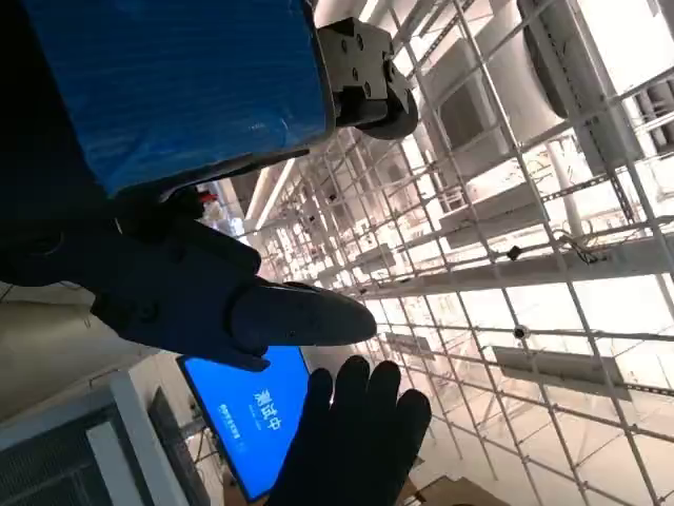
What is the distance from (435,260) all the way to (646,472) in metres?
2.17

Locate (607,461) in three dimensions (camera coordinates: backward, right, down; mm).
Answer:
(-2925, 1942, 1470)

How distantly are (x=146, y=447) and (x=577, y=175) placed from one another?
2.53 m

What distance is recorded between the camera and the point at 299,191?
5701mm

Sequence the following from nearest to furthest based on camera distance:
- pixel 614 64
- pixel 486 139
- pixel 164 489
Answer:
pixel 164 489 < pixel 614 64 < pixel 486 139

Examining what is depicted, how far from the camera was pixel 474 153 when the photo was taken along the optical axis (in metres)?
3.04

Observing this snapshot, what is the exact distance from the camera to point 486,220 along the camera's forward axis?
3.18 meters

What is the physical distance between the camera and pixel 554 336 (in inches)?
119.93

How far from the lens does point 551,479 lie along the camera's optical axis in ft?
11.10

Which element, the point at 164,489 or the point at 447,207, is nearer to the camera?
the point at 164,489

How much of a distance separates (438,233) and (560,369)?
57.20 inches

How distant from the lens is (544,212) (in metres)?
2.64

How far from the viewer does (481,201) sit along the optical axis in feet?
10.31

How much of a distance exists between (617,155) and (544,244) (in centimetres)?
72.4

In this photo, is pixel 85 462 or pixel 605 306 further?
pixel 605 306

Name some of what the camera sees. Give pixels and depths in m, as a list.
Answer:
- blue screen (253, 416): 1.233 m
- ceiling grid (506, 244): 3.083 m

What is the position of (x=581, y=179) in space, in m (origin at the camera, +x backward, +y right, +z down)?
(-2.397, 1.440, -0.444)

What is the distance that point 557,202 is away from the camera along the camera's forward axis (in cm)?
258.5
